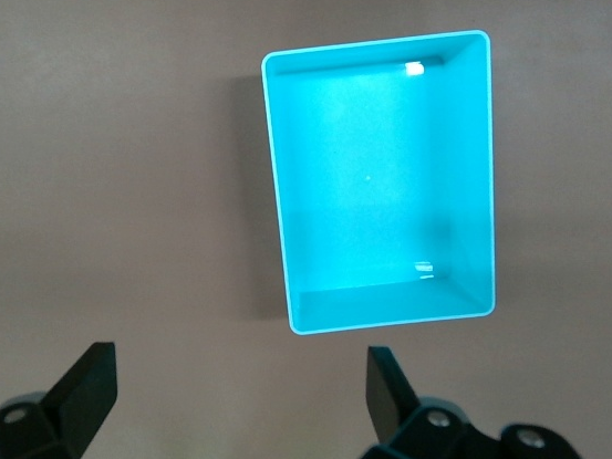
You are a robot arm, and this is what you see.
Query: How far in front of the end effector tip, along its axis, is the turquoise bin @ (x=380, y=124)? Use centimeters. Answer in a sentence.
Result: To be level with the turquoise bin @ (x=380, y=124), the gripper must still advance 40.7 centimeters.
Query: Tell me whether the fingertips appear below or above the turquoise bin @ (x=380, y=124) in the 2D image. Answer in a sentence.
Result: The fingertips appear below the turquoise bin @ (x=380, y=124) in the 2D image.
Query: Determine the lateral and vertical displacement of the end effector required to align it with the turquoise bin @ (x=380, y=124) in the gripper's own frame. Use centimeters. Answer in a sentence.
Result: Aligning the claw with the turquoise bin @ (x=380, y=124) in the end effector's frame takes 15.3 centimeters right and 10.8 centimeters up.
